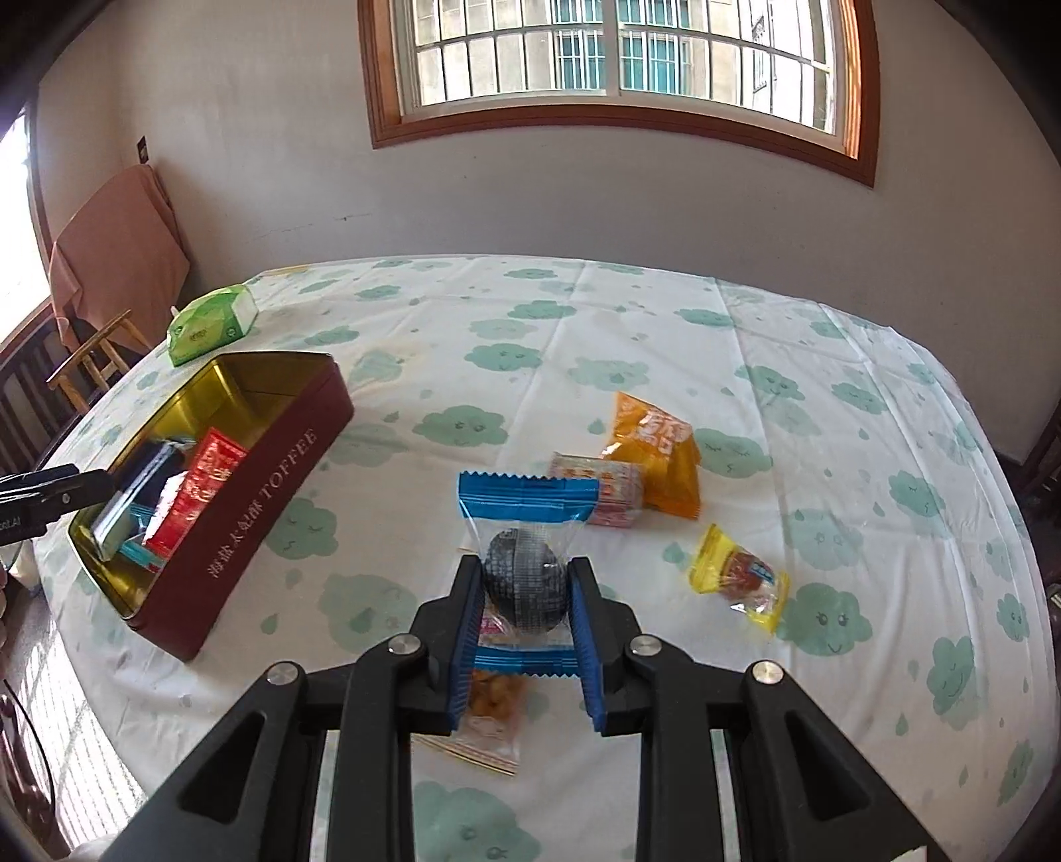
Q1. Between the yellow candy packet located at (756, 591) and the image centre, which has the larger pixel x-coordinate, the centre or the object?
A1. the object

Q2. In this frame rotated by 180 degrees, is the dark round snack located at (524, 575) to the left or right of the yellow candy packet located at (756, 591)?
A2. right

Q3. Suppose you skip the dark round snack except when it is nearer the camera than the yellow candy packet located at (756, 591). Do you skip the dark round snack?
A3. no

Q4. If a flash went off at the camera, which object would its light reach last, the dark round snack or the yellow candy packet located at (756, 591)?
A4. the yellow candy packet

